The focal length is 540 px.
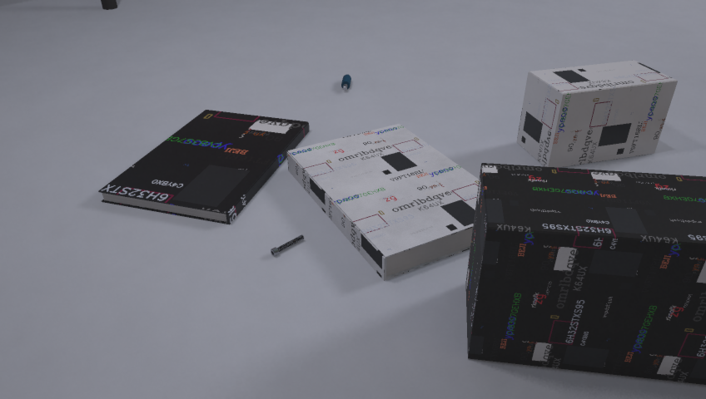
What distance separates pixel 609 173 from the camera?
320 millimetres

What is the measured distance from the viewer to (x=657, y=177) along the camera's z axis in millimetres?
315

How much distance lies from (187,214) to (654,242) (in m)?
0.349

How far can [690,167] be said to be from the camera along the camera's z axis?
0.521 meters

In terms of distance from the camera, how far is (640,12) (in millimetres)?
1005

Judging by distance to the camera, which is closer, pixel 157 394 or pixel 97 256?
pixel 157 394

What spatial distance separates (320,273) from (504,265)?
15.3cm

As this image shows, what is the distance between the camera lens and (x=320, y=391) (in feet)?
1.021

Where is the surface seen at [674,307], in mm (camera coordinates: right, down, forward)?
(168, 56, 285)

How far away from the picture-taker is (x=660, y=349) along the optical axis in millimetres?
302

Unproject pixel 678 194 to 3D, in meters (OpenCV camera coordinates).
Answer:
(0.179, -0.003, 0.299)

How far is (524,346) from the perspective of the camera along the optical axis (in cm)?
31.6

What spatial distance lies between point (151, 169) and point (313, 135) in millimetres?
172

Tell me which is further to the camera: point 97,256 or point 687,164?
point 687,164

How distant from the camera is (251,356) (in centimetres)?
33.4

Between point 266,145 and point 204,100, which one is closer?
point 266,145

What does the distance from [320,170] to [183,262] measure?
14.2 cm
